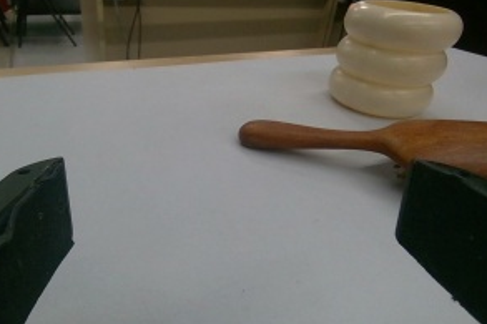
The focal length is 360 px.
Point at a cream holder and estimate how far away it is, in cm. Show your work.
Pixel: (391, 55)
Edges: (340, 44), (445, 70)
Size in pixels = √((445 - 340)² + (70 - 44)²) = 108 px
Physical size ≈ 9.9 cm
Depth = focal length × physical size / size in pixels = 360 × 9.9 / 108 = 33.0 cm
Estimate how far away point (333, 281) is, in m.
0.18
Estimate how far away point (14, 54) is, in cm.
278.3
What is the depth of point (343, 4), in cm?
174.9
